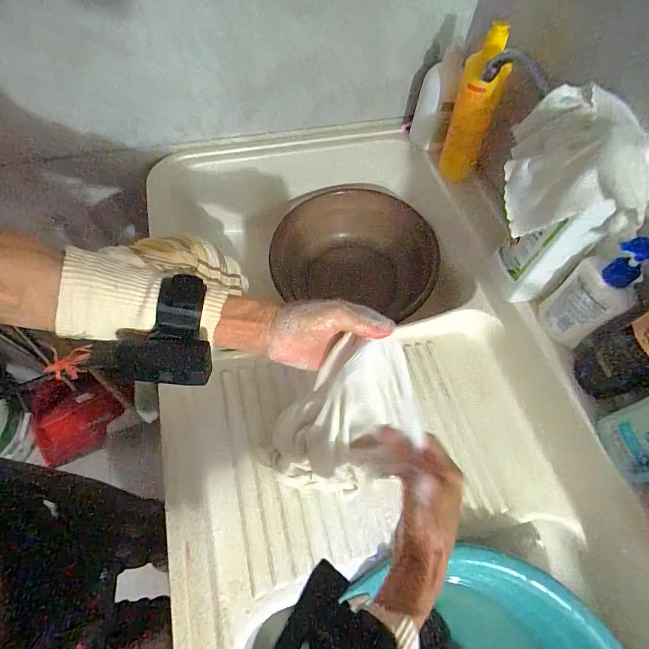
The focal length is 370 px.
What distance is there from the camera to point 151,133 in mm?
655

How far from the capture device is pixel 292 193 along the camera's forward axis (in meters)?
0.764

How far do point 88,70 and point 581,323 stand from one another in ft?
2.611

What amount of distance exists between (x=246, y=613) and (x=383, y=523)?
175 mm

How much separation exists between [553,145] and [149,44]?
58.5 centimetres

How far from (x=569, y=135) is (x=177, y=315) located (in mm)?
461

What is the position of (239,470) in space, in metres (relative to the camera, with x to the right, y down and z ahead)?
(-0.099, 0.170, 0.432)

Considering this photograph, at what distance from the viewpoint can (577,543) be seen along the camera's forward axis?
491mm

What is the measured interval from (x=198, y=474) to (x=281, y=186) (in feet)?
1.823

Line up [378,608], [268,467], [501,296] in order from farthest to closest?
[501,296] > [268,467] > [378,608]

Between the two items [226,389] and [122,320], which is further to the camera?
[226,389]

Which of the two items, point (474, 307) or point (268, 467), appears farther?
point (474, 307)

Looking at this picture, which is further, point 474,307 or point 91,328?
point 474,307

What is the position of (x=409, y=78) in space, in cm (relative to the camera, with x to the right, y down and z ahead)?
(15.6, -45.1, 68.4)

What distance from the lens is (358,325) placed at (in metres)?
0.334

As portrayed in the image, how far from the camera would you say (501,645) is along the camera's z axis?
1.519 feet

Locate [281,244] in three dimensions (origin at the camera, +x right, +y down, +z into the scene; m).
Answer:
(-0.090, -0.170, 0.785)

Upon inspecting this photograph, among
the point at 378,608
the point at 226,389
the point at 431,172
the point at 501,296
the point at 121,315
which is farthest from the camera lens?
the point at 431,172

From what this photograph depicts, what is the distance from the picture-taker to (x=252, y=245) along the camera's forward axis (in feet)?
2.644

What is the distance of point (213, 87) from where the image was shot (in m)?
0.627

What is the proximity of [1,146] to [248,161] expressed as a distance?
395 millimetres

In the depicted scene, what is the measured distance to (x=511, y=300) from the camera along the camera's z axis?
54.7 cm

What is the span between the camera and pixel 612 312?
1.433 ft
